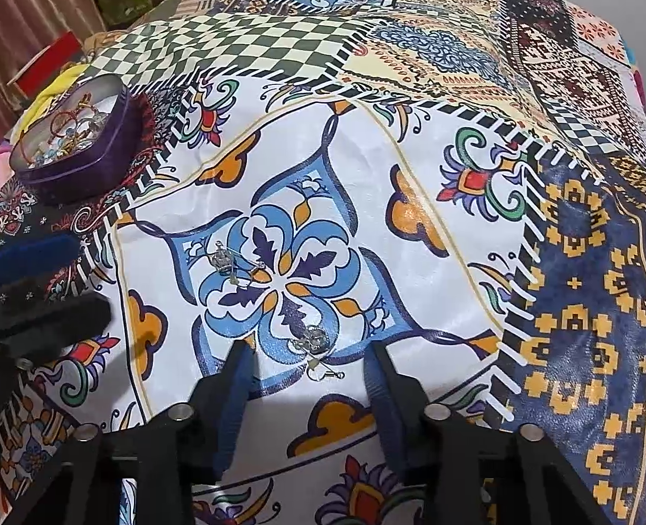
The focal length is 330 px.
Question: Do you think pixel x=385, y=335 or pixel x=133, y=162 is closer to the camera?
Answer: Pixel x=385, y=335.

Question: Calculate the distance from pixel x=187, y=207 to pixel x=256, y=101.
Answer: 65 millimeters.

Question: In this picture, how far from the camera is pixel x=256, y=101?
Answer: 151 millimeters.

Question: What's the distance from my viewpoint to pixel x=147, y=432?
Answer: 65 millimeters.

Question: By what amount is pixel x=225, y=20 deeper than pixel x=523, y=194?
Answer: 94 millimeters.

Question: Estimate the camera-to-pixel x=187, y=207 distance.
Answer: 153 millimeters.

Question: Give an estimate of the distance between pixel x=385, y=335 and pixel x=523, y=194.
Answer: 91 millimeters.

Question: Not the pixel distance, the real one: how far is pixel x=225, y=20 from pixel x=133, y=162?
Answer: 165 millimeters.

